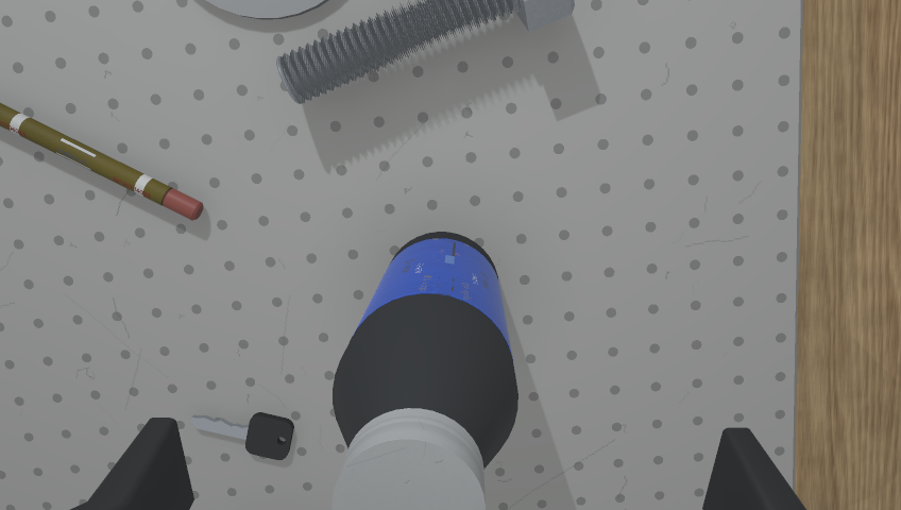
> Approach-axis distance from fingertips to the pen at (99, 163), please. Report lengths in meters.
0.152 m.
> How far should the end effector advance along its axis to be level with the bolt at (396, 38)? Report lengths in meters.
0.148 m.
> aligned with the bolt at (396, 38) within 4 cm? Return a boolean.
False
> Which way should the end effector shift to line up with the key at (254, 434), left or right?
Left.
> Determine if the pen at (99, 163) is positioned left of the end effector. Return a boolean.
True
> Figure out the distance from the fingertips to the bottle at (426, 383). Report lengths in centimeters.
2.0 cm.
